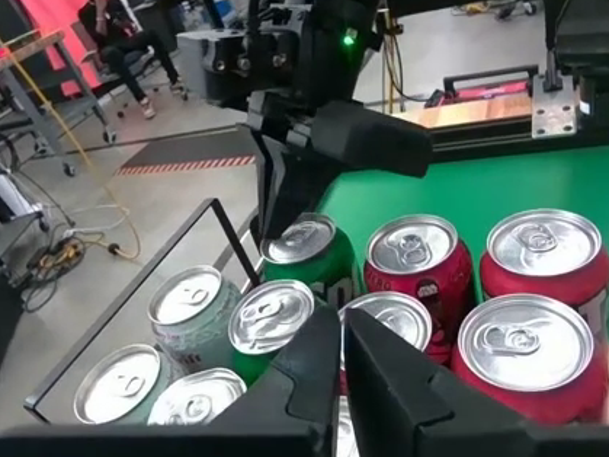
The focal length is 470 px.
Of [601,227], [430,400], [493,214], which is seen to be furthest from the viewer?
[493,214]

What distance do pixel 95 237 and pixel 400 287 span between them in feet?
9.57

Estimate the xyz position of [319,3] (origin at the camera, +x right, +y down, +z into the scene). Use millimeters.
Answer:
(8, -126, 267)

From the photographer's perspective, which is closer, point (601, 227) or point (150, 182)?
point (601, 227)

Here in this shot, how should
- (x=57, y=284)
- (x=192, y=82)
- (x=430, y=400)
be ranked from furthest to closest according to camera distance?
(x=57, y=284)
(x=192, y=82)
(x=430, y=400)

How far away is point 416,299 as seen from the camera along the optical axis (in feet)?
0.86

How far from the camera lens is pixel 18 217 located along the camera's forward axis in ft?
10.51

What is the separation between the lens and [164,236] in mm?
2586

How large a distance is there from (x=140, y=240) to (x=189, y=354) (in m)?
2.51

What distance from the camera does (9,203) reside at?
3.14 metres

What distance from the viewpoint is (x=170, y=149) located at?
3.65m

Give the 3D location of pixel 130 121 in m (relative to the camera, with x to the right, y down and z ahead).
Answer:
(-1.722, -1.050, 4.632)

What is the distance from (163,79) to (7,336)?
11.206 feet

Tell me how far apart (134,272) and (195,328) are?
226.4cm

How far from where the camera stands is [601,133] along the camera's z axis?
56.6cm

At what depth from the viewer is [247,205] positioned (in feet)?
8.31

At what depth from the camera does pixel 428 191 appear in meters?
0.61

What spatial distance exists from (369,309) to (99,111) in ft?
15.96

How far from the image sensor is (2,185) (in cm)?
309.1

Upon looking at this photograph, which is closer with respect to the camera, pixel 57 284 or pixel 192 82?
pixel 192 82

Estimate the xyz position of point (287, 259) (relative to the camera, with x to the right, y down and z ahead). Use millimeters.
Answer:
(-12, 21, 308)

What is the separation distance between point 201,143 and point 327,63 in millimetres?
3384
